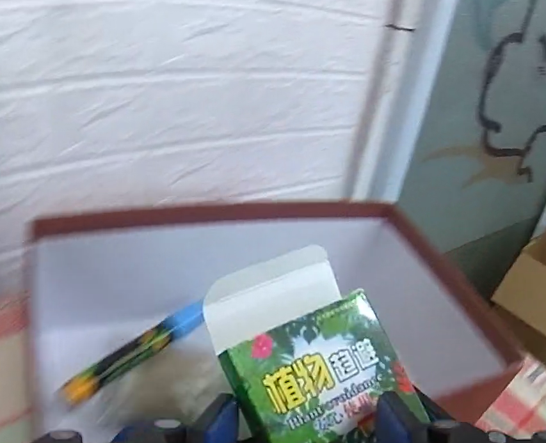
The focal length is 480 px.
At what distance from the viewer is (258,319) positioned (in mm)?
155

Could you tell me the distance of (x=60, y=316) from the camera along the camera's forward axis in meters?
0.333

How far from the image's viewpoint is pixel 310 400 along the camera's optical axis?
0.138 metres

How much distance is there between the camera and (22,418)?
0.274m

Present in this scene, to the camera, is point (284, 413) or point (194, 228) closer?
point (284, 413)

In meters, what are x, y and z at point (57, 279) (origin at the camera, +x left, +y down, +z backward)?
(0.153, 0.036, -0.312)

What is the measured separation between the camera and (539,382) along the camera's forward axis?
381 millimetres

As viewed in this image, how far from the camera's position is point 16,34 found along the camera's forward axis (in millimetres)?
322

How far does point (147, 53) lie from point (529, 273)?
0.999 meters

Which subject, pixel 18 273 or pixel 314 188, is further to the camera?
pixel 314 188

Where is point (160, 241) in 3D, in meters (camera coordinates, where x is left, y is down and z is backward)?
(0.080, 0.013, -0.334)

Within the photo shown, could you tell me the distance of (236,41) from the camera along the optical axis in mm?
461

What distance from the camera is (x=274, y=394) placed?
5.40 inches

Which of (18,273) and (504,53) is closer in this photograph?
(18,273)

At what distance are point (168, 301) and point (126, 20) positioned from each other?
0.245 metres

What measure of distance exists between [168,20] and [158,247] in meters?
0.216

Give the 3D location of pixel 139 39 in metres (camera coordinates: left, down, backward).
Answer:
(0.120, -0.166, -0.397)

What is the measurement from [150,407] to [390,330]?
0.216 m

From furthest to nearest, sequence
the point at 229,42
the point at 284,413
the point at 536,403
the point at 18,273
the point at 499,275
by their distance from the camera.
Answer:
the point at 499,275
the point at 229,42
the point at 18,273
the point at 536,403
the point at 284,413

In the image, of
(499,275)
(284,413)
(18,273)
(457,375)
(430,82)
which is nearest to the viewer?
(284,413)

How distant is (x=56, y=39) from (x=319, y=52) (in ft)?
0.985

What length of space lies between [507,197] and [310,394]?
1.097 meters

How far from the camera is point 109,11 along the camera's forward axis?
0.365 metres
